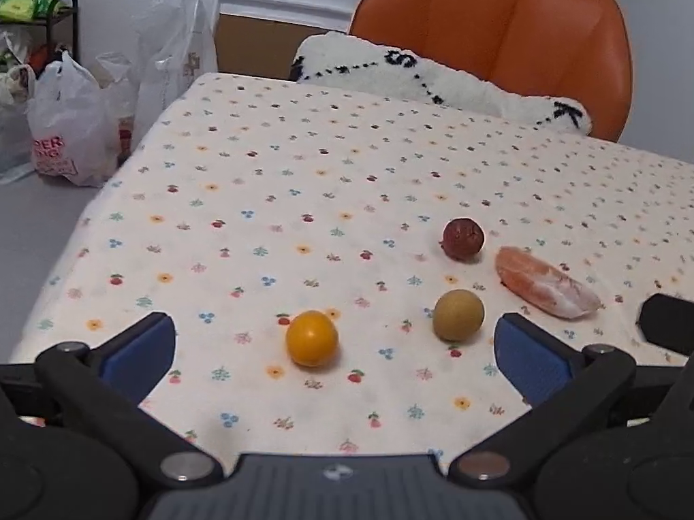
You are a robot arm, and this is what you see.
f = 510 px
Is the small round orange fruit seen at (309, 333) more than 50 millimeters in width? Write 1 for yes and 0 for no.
0
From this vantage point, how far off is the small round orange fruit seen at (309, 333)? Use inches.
Around 8.7 inches.
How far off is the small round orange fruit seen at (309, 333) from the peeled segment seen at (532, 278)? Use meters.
Around 0.144 meters.
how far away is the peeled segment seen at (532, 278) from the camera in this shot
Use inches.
Around 11.2 inches.
